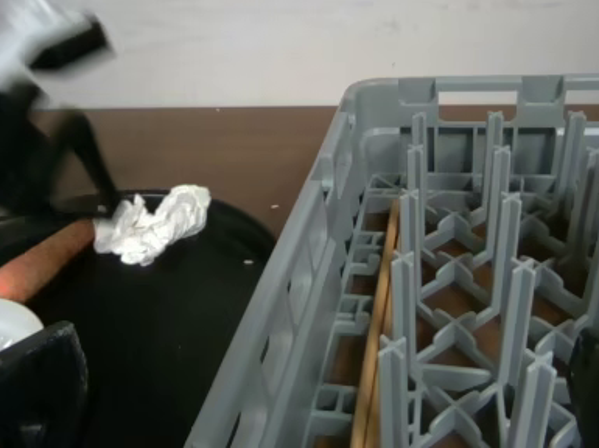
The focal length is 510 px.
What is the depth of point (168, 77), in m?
0.679
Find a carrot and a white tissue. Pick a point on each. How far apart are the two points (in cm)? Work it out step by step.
Carrot: at (24, 276), depth ≈ 36.1 cm
White tissue: at (134, 237), depth ≈ 39.9 cm
Difference across the image ≈ 7.0 cm
Depth difference = 39.9 − 36.1 = 3.8 cm
Straight-line distance = √(difference across the image² + depth difference²) = √(7.0² + 3.8²) = 8.0 cm
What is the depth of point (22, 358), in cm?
7.7
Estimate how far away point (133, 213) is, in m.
0.419
